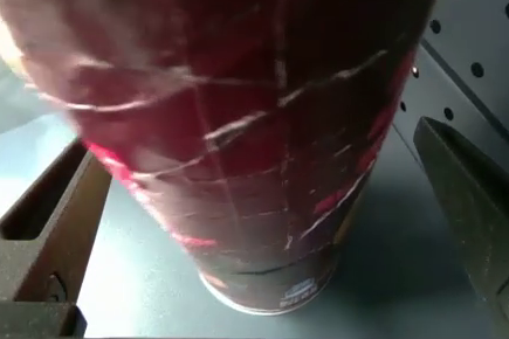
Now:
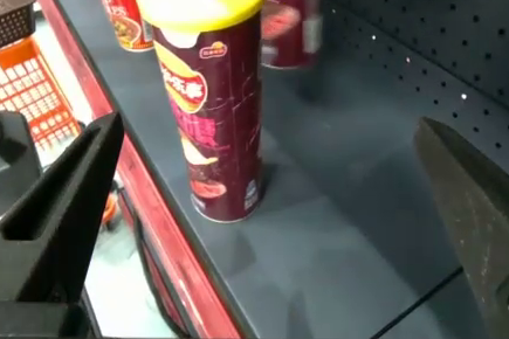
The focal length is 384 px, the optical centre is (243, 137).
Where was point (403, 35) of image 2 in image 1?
[449, 52]
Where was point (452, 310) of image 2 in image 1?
out of view
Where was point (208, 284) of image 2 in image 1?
out of view
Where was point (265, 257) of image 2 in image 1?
out of view
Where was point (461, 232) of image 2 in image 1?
on the gripper
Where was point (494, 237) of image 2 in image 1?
on the gripper
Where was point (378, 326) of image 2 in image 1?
out of view
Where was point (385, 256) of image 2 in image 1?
out of view
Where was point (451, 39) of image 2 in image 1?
out of view
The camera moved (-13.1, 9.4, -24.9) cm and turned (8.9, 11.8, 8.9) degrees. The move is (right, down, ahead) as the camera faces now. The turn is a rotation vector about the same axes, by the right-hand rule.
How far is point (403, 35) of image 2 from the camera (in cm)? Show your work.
Same point in image 1: (449, 52)
Lens distortion: small
With the camera's turn undone = (449, 52) rotated by (-8.9, -11.8, -8.9) degrees = (343, 95)
Parallax in x = 343 - 403 = -60 px
Pixels from centre = 343 - 243 = 100 px
Depth = (focal length · move right - pixels from centre · move ahead) / parallax = (384 · (-13.1) - 100 · (-24.9)) / (-60) = (-5030.4 - (-2490)) / (-60) = -2540.4 / (-60) = 42.3 cm
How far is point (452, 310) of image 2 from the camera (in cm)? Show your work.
Same point in image 1: out of view, so can't triangulate
Depth by eye ≈ 29.5 cm
